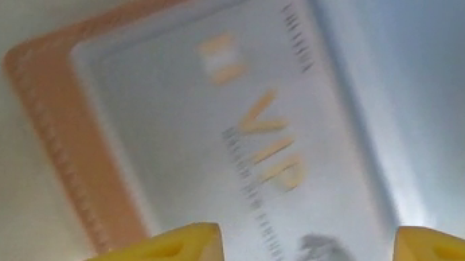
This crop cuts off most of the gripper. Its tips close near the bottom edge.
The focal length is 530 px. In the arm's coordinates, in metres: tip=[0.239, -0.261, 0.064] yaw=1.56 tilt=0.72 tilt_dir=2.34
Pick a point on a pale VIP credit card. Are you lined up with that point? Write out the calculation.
Pale VIP credit card: at (239, 135)
Where the gripper would land if lowered vertically: (218, 201)
Error right in the picture ~ 0.005 m
Error up in the picture ~ 0.016 m
Picture right, in the arm's axes = (cos(yaw), sin(yaw)) = (cos(1.56), sin(1.56)) = (0.011, 1.000)
Picture up, in the arm's axes = (-sin(yaw), cos(yaw)) = (-1.000, 0.011)
Move = error right * picture right + error up * picture up = 0.005 * (0.011, 1.000) + 0.016 * (-1.000, 0.011) = (-0.016, 0.005) m
New position = tip + move = (0.239, -0.261) + (-0.016, 0.005) = (0.223, -0.256) m
Distance to move = sqrt((-0.016)**2 + 0.005**2) = 0.017 m
Lined up (within 0.02 m)? 0.017 < 0.02, so yes
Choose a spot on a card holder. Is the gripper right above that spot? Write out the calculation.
Card holder: at (434, 14)
Where the gripper would land if lowered vertically: (218, 201)
Error right in the picture ~ 0.068 m
Error up in the picture ~ 0.051 m
Picture right, in the arm's axes = (cos(yaw), sin(yaw)) = (cos(1.56), sin(1.56)) = (0.011, 1.000)
Picture up, in the arm's axes = (-sin(yaw), cos(yaw)) = (-1.000, 0.011)
Move = error right * picture right + error up * picture up = 0.068 * (0.011, 1.000) + 0.051 * (-1.000, 0.011) = (-0.050, 0.069) m
New position = tip + move = (0.239, -0.261) + (-0.050, 0.069) = (0.189, -0.192) m
Distance to move = sqrt((-0.050)**2 + 0.069**2) = 0.085 m
Lined up (within 0.02 m)? 0.085 >= 0.02, so no
